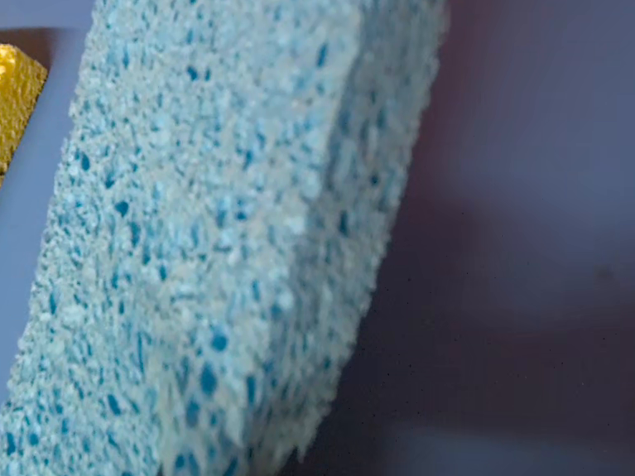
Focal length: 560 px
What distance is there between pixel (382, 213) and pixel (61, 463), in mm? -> 73
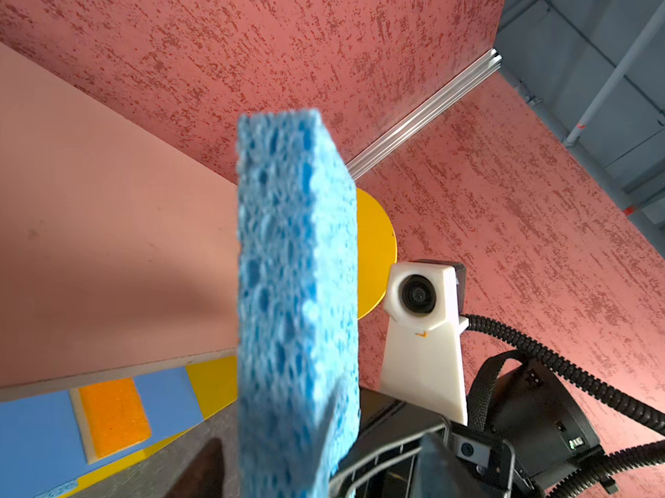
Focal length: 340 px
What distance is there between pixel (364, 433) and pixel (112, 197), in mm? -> 194
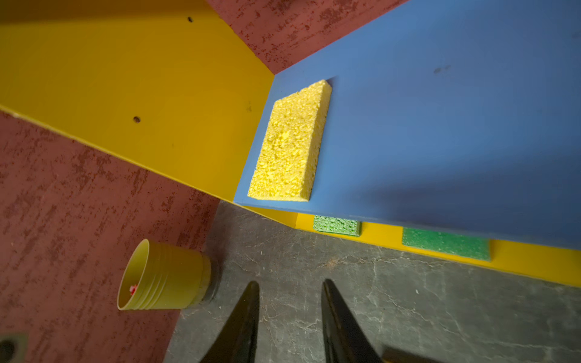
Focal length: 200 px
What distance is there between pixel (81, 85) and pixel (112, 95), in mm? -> 20
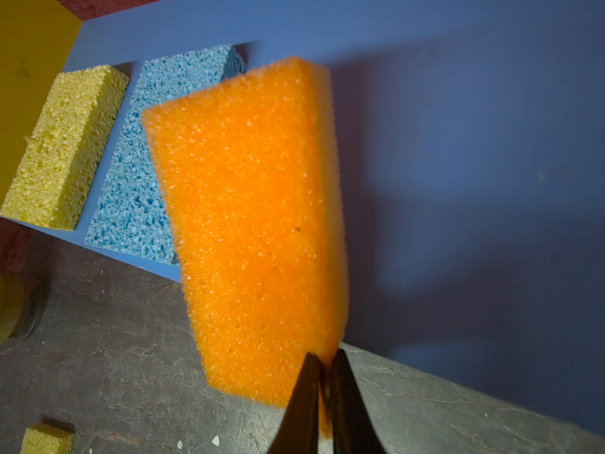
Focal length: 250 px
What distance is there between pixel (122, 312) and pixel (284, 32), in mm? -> 389
